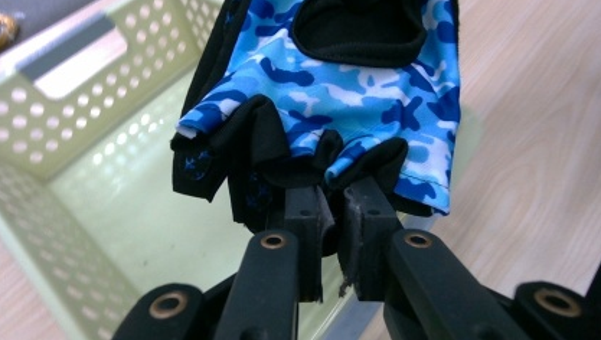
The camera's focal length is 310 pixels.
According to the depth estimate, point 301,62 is 9.3 cm from the camera.
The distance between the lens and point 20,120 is 24.0 cm.
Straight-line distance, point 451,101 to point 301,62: 4.8 cm.
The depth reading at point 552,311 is 5.2 cm.
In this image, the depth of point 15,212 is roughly 19.1 cm.
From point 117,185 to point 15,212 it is 8.6 cm.
